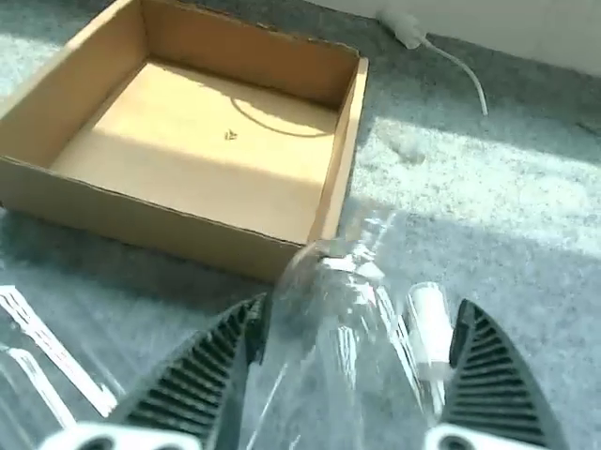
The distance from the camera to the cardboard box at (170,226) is 177 mm.
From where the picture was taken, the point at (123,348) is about 173 mm away.
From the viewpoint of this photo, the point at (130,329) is 178 mm away.
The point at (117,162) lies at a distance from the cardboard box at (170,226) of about 77 mm.
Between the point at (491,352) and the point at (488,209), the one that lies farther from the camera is the point at (488,209).
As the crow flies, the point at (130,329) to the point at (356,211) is 133 mm.
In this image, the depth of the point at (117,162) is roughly 229 mm.
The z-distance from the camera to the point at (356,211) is 245 mm.
